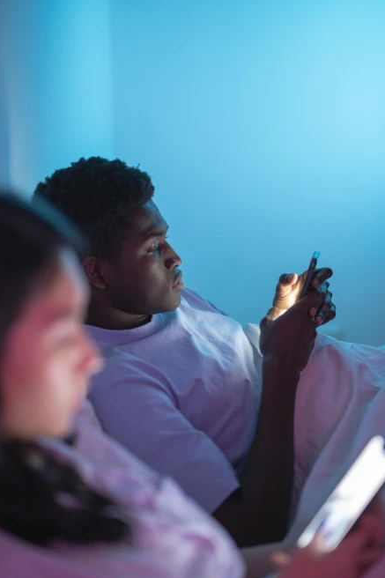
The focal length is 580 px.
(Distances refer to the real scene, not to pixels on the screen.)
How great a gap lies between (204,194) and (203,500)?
140cm

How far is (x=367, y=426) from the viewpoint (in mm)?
933

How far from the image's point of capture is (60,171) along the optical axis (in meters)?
1.13

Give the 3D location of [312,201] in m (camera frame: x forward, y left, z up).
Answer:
(2.12, -0.44, 0.32)

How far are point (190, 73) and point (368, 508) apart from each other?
1.66 metres

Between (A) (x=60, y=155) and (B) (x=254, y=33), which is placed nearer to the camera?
(A) (x=60, y=155)

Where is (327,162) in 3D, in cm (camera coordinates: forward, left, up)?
(210, -49, 46)

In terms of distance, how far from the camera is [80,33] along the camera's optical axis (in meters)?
1.72

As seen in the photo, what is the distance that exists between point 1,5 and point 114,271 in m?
0.66

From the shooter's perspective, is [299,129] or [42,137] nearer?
[42,137]

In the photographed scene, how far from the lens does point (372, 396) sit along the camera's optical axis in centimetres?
105

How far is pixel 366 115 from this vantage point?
2.08 metres

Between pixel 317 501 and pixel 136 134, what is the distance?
4.86ft

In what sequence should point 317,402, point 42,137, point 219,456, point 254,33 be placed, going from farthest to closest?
point 254,33 > point 42,137 > point 317,402 > point 219,456

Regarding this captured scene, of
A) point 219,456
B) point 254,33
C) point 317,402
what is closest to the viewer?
point 219,456

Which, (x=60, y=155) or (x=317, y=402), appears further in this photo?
(x=60, y=155)

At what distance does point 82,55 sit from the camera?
5.68 ft

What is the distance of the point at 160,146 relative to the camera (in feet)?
6.65

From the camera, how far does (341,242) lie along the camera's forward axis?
215cm

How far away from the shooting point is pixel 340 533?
2.05ft

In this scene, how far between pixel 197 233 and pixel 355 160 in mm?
632

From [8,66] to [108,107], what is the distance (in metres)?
0.70

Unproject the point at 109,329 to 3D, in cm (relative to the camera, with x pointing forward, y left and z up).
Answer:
(110, 16, -8)
